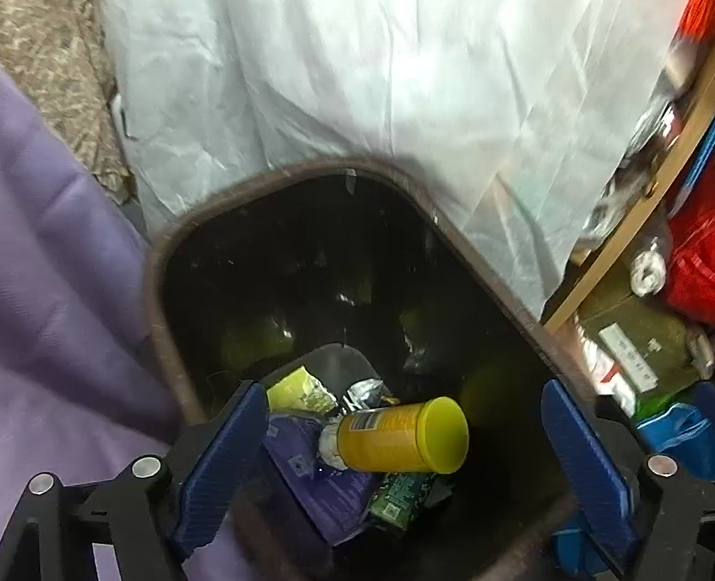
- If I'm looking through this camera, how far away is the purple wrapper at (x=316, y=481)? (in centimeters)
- 40.4 centimeters
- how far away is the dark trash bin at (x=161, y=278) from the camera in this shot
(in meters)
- 0.250 meters
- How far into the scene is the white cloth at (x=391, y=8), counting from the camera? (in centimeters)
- 22.9 centimeters
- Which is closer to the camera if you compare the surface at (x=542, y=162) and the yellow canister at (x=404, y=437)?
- the surface at (x=542, y=162)
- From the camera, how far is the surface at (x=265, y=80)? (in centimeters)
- 33.6 centimeters
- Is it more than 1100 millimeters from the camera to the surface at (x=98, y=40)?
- no
